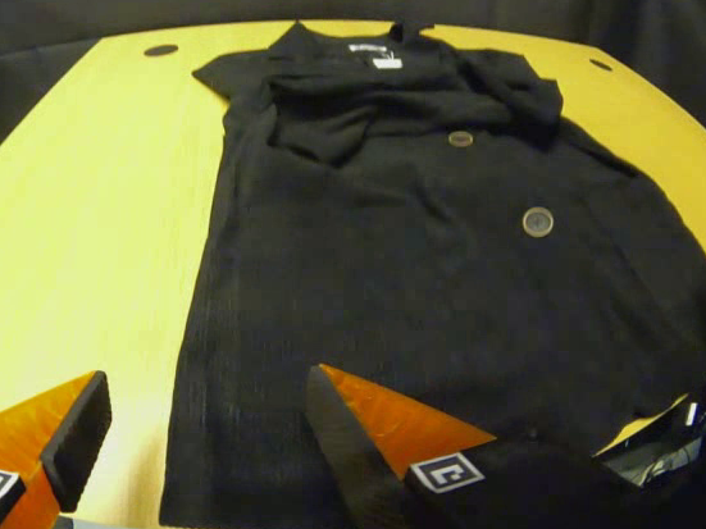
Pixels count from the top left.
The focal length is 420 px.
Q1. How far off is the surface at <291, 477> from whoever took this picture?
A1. around 14.4 centimetres

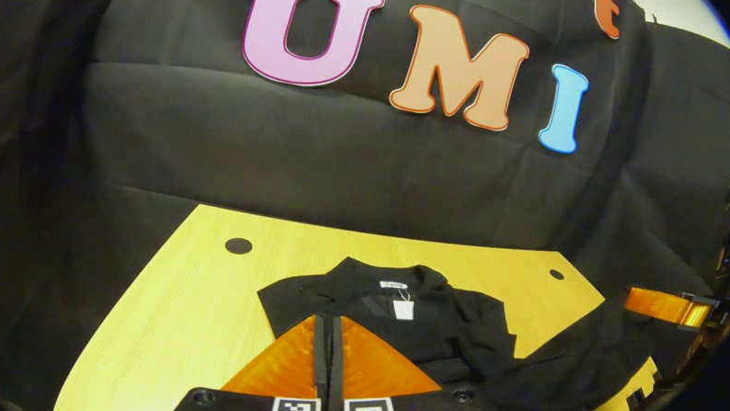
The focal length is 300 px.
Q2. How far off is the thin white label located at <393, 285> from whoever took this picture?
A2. around 48.0 centimetres

